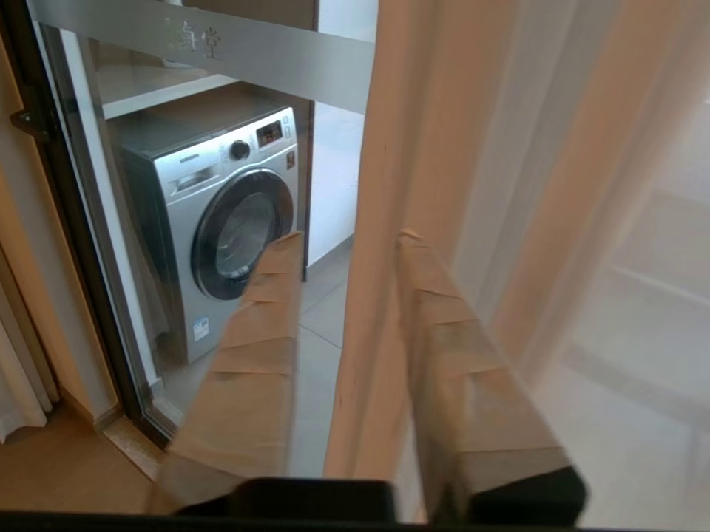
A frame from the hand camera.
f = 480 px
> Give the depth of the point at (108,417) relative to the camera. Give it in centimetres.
127.2
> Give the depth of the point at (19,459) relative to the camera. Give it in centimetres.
122.5
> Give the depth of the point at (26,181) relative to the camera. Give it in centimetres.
83.6
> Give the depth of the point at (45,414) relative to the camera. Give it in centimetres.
132.9
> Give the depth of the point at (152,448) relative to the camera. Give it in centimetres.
126.2
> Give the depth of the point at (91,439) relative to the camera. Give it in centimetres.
129.3
